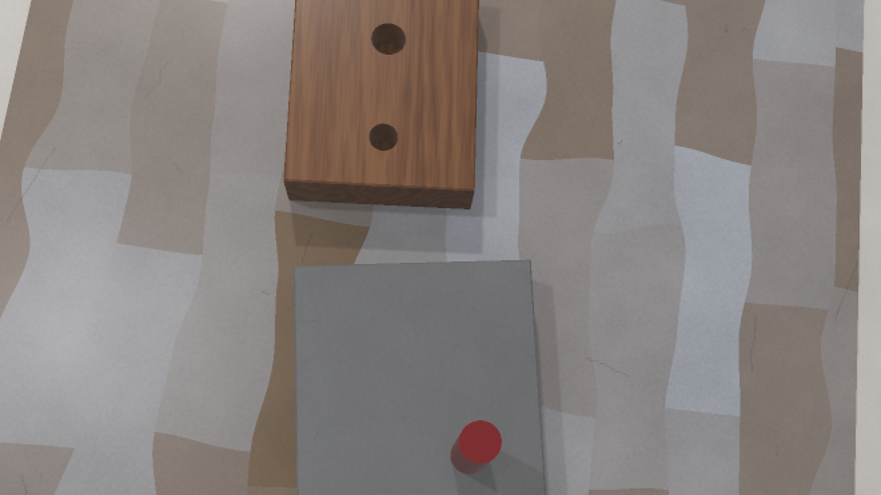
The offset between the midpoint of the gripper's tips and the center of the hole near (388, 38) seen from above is 0.143m.
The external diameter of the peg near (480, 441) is 0.010m.
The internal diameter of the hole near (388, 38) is 0.010m.
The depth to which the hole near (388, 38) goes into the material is 0.013m.
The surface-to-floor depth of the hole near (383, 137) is 0.014m.
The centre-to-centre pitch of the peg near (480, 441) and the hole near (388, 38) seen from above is 0.122m.
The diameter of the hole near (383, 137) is 0.008m.
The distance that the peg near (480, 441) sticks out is 0.036m.
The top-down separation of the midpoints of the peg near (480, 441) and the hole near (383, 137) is 0.093m.
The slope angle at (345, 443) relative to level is 0°.
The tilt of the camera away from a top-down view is 16°.
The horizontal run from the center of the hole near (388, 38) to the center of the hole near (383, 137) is 0.030m.
